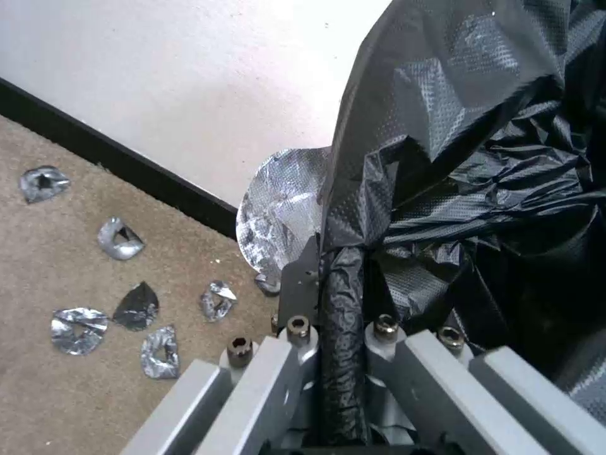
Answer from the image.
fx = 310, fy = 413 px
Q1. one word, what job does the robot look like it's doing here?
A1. cleaning

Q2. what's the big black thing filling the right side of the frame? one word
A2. bag

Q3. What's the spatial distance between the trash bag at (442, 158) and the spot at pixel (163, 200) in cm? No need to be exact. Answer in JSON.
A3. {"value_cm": 54}

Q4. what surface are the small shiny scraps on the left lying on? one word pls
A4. carpet

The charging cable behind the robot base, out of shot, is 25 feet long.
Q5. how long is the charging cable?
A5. The charging cable is 25 feet long.

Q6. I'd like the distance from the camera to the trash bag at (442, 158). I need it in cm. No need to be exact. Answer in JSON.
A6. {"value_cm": 13}

